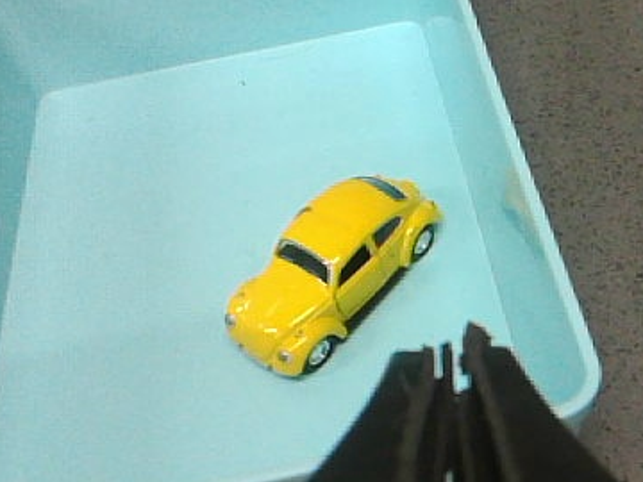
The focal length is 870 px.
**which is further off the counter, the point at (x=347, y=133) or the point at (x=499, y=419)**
The point at (x=499, y=419).

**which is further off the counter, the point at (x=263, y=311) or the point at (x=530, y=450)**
The point at (x=530, y=450).

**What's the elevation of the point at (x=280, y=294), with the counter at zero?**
3.1 centimeters.

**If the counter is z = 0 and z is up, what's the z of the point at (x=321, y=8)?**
2.6 centimeters.

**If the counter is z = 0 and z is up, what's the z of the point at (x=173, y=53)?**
1.5 centimeters.

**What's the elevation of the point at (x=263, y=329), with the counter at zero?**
2.7 centimeters.

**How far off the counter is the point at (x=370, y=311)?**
0.0 centimeters.

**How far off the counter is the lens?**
32.1 centimeters.

